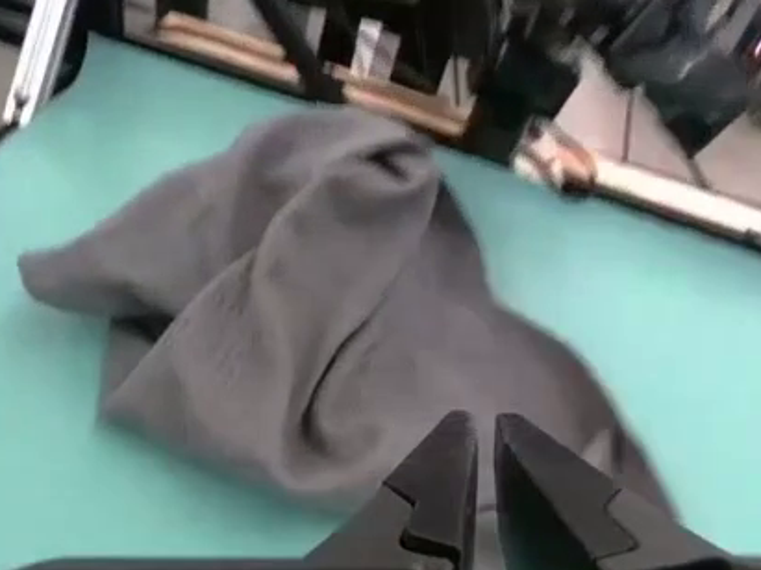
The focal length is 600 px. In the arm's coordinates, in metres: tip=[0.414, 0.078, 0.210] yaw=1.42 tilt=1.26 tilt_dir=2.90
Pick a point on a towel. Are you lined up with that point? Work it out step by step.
Towel: pixel (328, 315)
Going straight down, the gripper lands: below the picture
Gap right in the picture ≈ -0.031 m
Gap up in the picture ≈ 0.190 m
Picture right, in the arm's axes = (cos(yaw), sin(yaw)) = (cos(1.42), sin(1.42)) = (0.150, 0.989)
Picture up, in the arm's axes = (-sin(yaw), cos(yaw)) = (-0.989, 0.150)
Move = gap right · picture right + gap up · picture up = -0.031 · (0.150, 0.989) + 0.190 · (-0.989, 0.150) = (-0.193, -0.002) m
Goal = tip + move = (0.414, 0.078) + (-0.193, -0.002) = (0.221, 0.076) m
Distance to move = √((-0.193)² + (-0.002)²) = 0.193 m
Lined up (within 0.02 m)? 0.193 ≥ 0.02, so no
